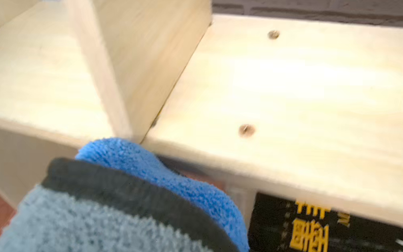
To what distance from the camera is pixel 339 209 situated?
0.398 feet

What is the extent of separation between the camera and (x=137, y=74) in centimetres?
13.1

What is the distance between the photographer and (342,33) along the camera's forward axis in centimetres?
20.0

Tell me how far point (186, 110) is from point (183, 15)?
5.7 cm

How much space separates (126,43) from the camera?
11.9 cm

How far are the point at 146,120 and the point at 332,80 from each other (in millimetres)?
114

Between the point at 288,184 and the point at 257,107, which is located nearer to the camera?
the point at 288,184

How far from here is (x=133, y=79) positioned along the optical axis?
129 millimetres

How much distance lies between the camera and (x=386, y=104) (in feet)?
0.48

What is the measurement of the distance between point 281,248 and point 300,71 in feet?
0.41

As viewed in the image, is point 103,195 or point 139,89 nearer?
point 103,195

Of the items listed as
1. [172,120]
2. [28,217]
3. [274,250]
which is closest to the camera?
[28,217]

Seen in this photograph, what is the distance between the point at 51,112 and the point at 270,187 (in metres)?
0.14

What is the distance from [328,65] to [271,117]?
0.200ft

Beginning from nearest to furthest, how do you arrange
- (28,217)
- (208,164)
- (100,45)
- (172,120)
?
1. (28,217)
2. (100,45)
3. (208,164)
4. (172,120)

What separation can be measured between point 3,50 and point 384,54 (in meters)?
0.29

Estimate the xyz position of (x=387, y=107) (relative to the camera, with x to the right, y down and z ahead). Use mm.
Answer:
(103, -9, 146)

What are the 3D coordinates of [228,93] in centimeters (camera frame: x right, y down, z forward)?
(1.6, -1.7, 16.6)

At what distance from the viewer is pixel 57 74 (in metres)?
0.20

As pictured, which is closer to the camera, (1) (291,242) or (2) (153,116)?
(2) (153,116)

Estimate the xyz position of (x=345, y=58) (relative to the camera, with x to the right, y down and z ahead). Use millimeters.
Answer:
(96, -41, 180)

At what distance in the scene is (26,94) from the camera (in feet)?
0.61

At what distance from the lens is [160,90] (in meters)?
0.16
